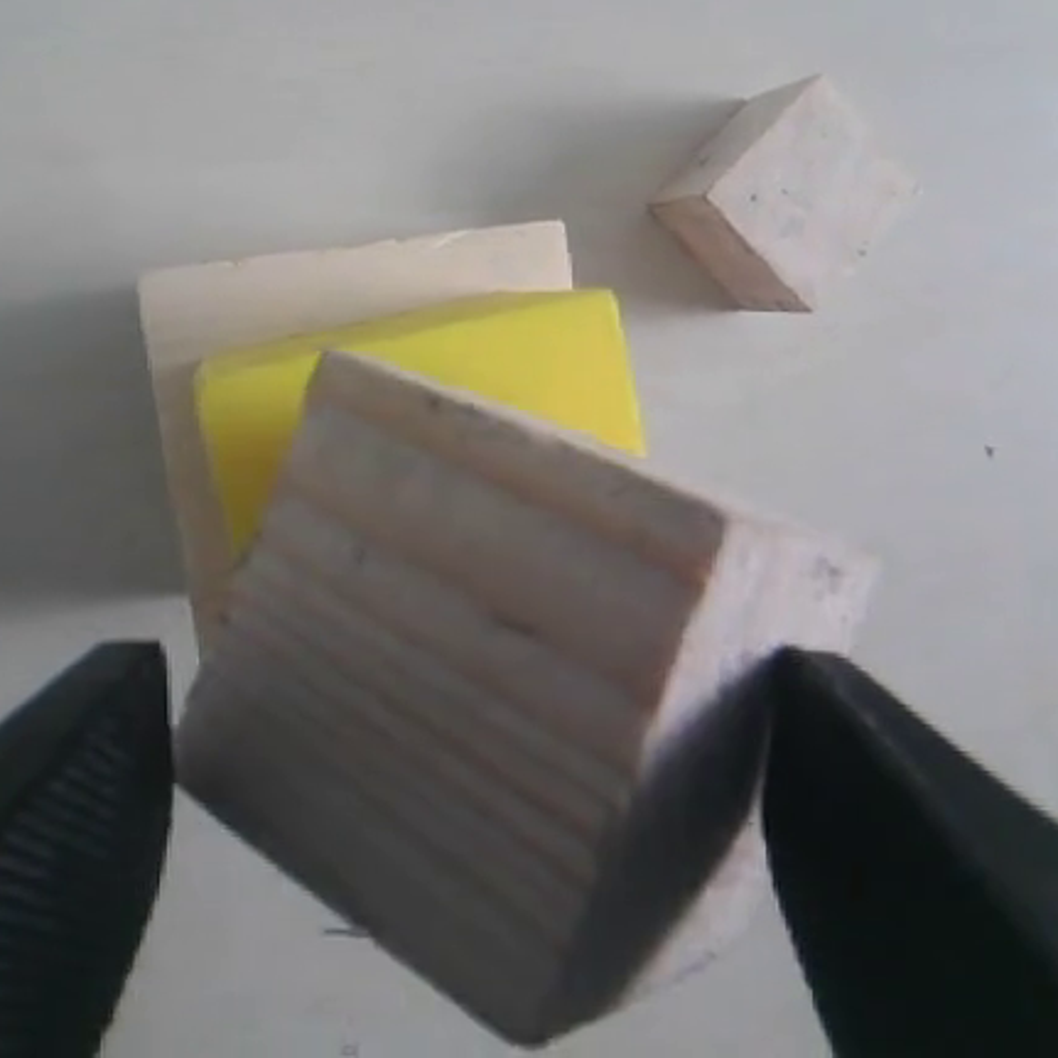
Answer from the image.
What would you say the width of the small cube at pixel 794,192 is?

About 5.0 cm

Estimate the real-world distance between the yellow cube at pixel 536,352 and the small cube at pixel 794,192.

About 13.3 cm

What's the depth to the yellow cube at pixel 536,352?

About 16.8 cm

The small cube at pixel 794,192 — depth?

About 27.7 cm

